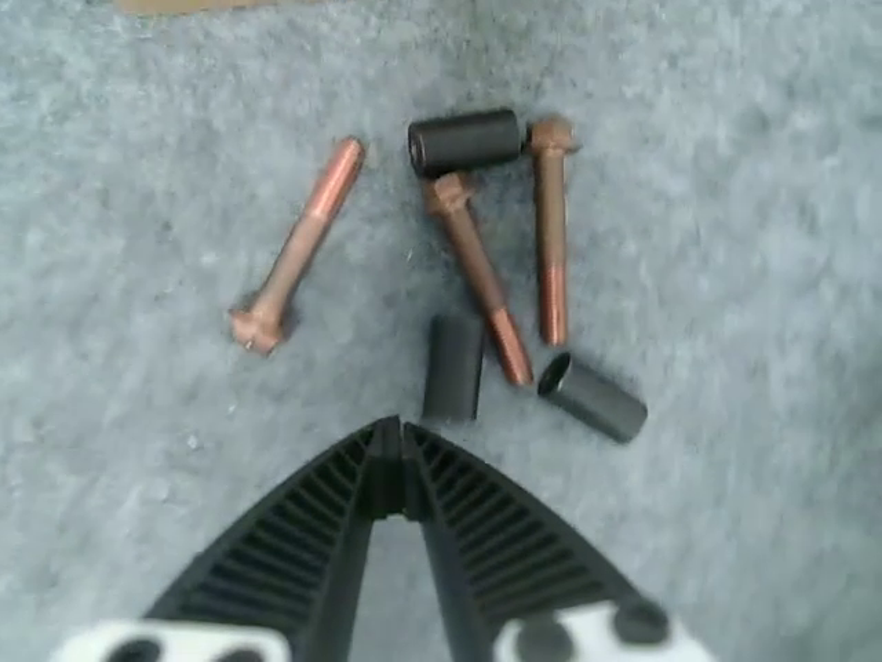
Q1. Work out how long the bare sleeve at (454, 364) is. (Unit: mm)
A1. 32 mm

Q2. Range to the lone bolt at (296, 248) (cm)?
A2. 17.0 cm

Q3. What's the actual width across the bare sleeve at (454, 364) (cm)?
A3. 1.5 cm

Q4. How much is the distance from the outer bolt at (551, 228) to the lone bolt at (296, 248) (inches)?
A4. 2.9 in

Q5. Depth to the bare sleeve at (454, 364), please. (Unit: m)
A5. 0.179 m

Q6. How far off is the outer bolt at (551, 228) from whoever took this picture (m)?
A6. 0.181 m

